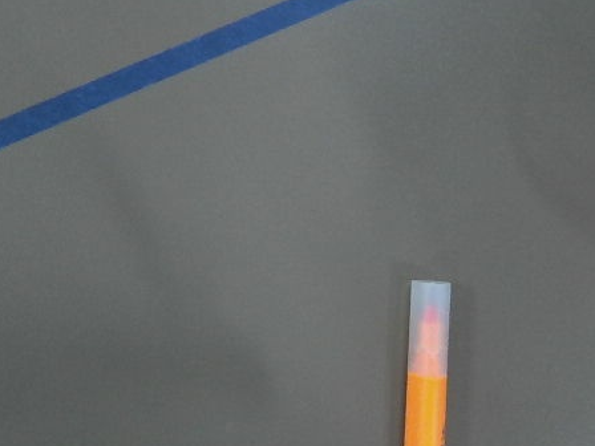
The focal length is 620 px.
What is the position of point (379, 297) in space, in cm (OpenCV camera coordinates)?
(3.3, 3.1, 25.2)

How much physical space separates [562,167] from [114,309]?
193 mm

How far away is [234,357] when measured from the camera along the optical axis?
0.249 m

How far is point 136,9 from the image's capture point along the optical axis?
24.5 centimetres

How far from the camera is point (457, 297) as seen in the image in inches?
9.98

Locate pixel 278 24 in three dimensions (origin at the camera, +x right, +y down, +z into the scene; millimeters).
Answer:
(-8, -81, 249)

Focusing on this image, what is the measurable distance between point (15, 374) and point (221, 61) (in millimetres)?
145

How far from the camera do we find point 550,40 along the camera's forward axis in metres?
0.256

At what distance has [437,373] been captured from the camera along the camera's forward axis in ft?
0.803

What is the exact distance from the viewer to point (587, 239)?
257mm

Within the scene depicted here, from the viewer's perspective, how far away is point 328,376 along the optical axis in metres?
0.251

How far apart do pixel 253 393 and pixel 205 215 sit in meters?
0.073

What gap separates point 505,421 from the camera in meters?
0.255

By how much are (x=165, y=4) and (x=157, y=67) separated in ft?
0.083

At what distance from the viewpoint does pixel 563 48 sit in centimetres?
25.6

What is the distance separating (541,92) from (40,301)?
22.0cm

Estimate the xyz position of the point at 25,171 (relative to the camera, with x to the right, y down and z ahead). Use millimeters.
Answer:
(-105, -20, 244)

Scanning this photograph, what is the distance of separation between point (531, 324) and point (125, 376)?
0.166m
